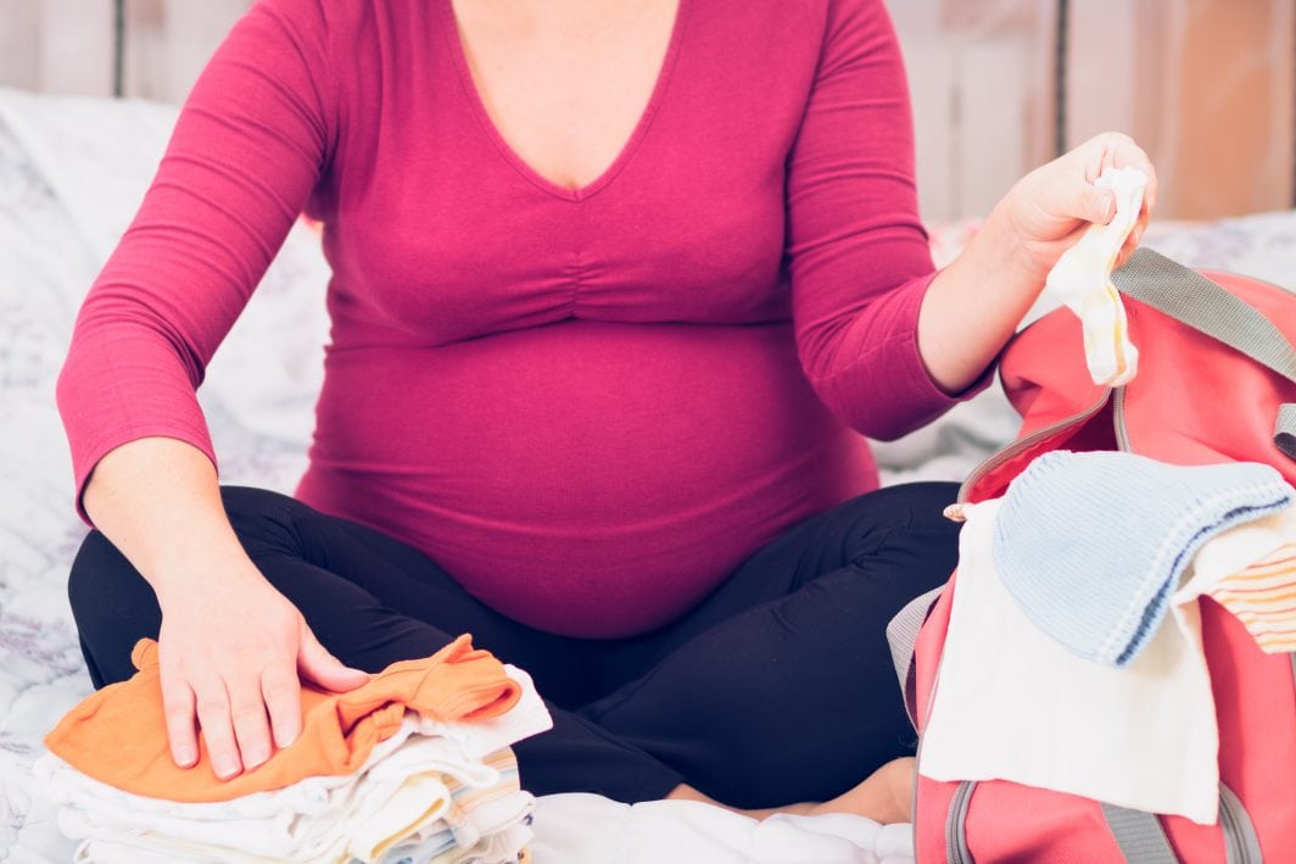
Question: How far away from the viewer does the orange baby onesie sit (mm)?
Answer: ~1146 millimetres

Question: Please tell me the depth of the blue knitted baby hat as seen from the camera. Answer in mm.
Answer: ~1083 millimetres

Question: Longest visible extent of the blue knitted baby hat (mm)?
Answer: ~155 millimetres

